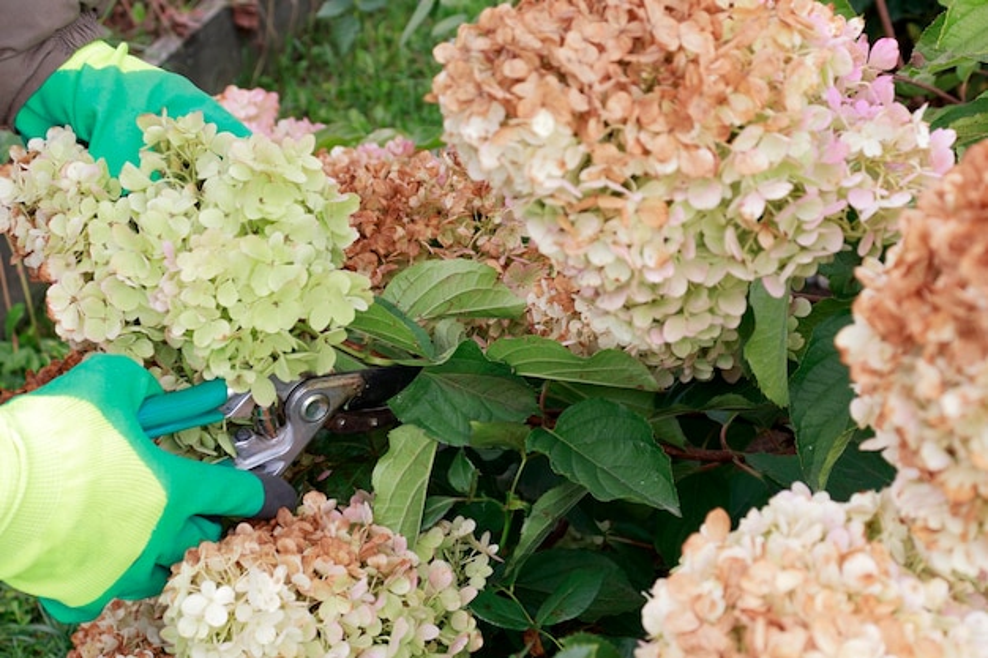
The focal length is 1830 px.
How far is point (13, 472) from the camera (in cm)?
91.9
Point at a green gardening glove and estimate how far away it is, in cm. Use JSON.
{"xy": [114, 103], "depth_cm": 111.4}
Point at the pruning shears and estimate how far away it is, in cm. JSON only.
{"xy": [283, 417], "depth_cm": 105.8}
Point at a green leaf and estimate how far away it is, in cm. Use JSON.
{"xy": [821, 403], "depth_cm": 95.0}
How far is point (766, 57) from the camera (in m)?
0.878
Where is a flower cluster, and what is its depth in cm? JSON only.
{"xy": [445, 229], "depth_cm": 115.8}
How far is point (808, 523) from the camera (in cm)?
83.4
